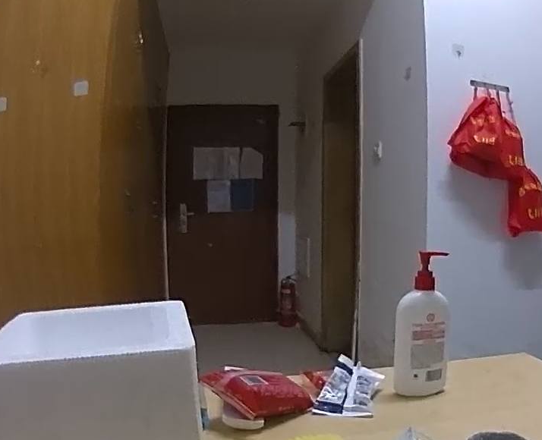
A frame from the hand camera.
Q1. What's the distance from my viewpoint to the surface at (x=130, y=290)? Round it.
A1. About 2.3 meters.

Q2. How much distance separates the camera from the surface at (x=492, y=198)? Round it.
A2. About 1.8 meters.

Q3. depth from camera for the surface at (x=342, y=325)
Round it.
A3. About 3.2 meters.

